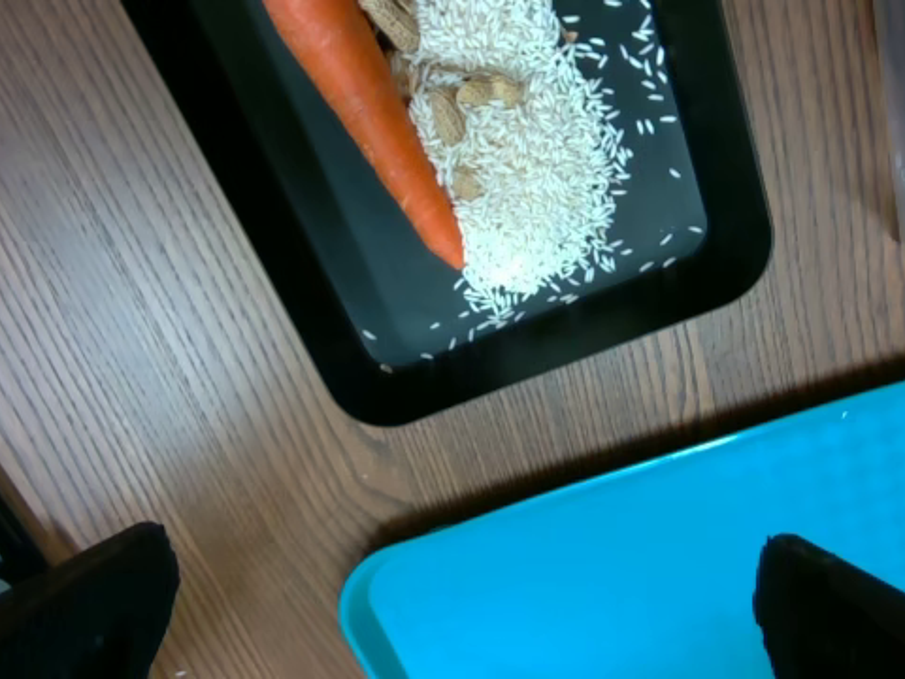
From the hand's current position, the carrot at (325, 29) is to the left.
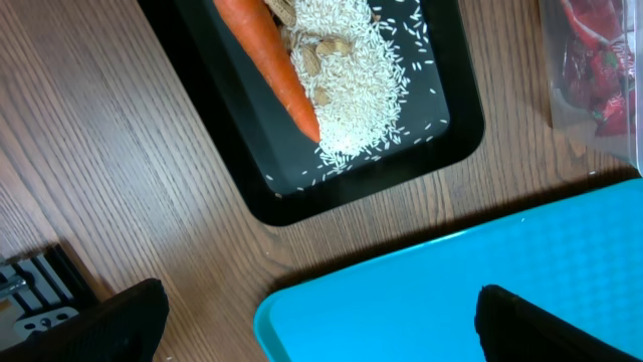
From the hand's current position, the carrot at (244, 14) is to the left.
